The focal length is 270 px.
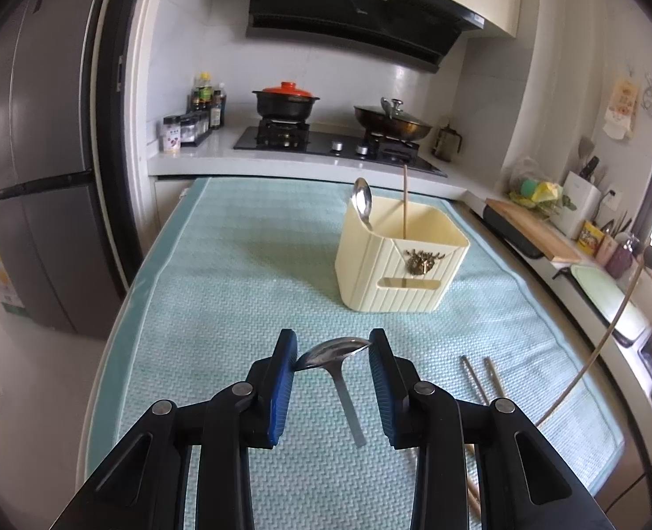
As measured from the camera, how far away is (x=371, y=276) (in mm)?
343

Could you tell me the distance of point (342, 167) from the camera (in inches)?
29.40

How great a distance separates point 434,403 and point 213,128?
121.9 cm

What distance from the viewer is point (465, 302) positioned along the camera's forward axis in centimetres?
44.0

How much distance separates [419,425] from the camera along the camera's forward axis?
0.066 meters

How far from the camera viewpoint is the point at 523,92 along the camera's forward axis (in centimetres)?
70.1

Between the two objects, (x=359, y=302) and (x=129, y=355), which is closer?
(x=129, y=355)

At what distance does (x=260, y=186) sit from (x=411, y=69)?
3.397 ft

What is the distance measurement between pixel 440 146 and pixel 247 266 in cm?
122.9

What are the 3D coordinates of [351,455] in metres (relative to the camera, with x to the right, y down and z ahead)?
(0.024, 0.187, 0.220)

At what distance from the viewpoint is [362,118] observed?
3.064 feet

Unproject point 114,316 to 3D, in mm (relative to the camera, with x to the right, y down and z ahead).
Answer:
(-865, 208, 855)

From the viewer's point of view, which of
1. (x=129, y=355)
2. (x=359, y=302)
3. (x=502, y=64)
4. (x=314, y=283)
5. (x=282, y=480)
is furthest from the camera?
(x=502, y=64)

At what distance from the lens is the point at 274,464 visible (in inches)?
7.96

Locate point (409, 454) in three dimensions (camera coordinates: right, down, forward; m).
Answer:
(0.085, 0.196, 0.223)

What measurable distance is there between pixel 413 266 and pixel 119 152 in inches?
29.54

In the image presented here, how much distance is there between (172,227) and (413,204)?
17.76 inches

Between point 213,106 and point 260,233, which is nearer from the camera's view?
point 260,233

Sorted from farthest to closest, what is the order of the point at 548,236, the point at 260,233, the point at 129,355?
the point at 548,236
the point at 260,233
the point at 129,355

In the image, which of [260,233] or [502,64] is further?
[502,64]

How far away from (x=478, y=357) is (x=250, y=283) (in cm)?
35.5

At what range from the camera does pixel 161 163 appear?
63.8 cm

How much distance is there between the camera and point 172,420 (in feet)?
0.198
